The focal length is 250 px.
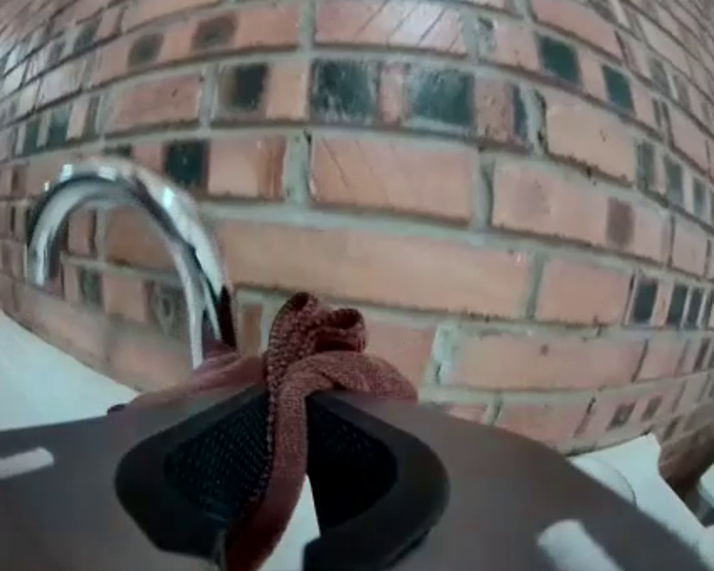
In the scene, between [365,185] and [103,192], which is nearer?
[103,192]

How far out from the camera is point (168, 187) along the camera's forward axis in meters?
0.080

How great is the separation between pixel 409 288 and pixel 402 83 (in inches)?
5.54

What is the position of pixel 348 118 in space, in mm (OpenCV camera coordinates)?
(-1, -111, 150)

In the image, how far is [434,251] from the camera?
17.2 centimetres

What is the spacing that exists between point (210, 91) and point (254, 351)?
0.685ft

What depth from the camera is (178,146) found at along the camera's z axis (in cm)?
14.5

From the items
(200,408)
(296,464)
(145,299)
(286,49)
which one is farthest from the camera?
(145,299)

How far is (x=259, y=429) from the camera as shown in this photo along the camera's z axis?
0.091 metres

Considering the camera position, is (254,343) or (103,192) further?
(254,343)

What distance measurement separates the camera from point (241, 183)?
15.6cm

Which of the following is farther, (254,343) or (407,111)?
(254,343)

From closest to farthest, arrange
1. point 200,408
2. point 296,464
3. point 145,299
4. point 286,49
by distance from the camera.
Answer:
1. point 200,408
2. point 296,464
3. point 286,49
4. point 145,299

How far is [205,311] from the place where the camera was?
105 mm

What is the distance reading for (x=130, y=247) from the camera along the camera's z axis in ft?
0.528

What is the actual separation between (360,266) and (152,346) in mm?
202

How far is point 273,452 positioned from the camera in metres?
0.094

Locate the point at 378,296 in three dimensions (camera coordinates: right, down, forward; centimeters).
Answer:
(1.5, 0.8, 17.8)

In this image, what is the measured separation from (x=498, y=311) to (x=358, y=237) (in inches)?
4.55

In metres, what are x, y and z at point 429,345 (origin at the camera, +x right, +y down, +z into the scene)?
(0.053, 0.043, 0.188)

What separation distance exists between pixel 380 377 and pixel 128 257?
0.729 feet

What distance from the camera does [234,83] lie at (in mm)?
137

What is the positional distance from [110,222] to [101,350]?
146mm
